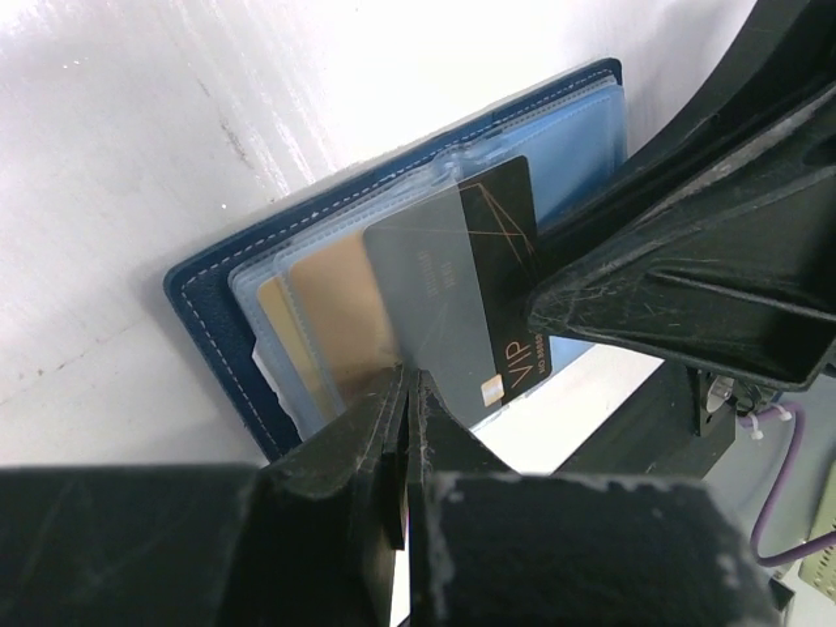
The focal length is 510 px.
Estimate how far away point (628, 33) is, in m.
0.171
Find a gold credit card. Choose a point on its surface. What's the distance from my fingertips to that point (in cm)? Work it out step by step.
Where the fingertips would meet: at (407, 374), depth ≈ 15.0 cm
Gold credit card: at (332, 281), depth ≈ 13.1 cm
Forward = object depth - fingertip depth = 13.1 - 15.0 = -1.9 cm
Right of the fingertips ≈ -1.9 cm
Down from the fingertips ≈ -2.6 cm
Straight-line distance = sqrt(forward^2 + right^2 + down^2) = sqrt((-1.9)^2 + (-1.9)^2 + (-2.6)^2) = 3.7 cm
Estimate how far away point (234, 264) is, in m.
0.120
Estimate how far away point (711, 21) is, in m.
0.193
